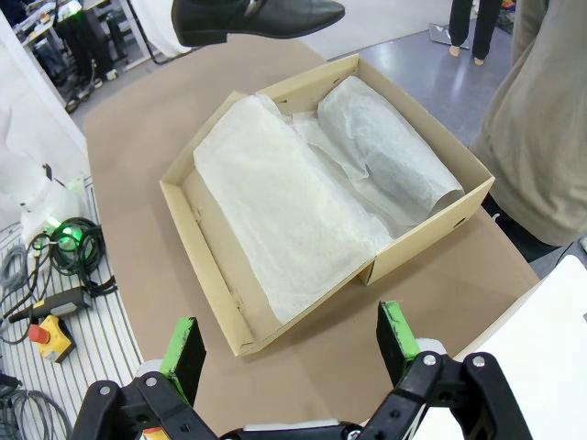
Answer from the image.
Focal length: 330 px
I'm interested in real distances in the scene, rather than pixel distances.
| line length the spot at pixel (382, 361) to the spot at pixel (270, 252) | 21.3 centimetres |
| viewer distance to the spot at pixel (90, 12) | 199.0 centimetres |
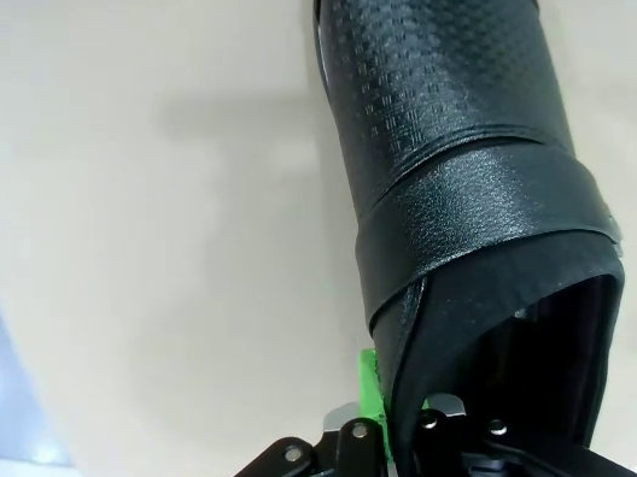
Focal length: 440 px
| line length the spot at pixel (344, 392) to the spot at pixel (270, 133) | 14.1 centimetres |
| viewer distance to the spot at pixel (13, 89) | 17.0 centimetres |
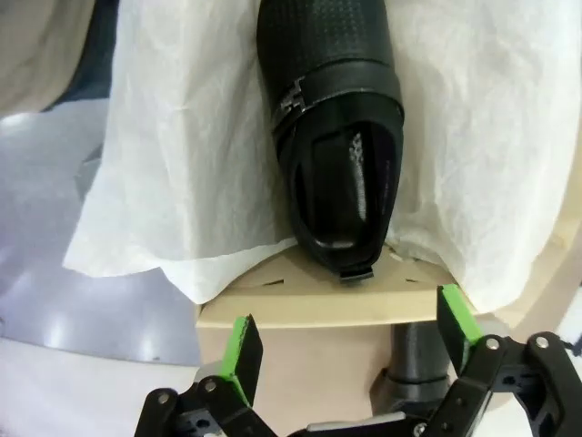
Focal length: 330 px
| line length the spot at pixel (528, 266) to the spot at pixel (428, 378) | 18.1 centimetres |
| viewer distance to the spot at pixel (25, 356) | 158.7 centimetres |
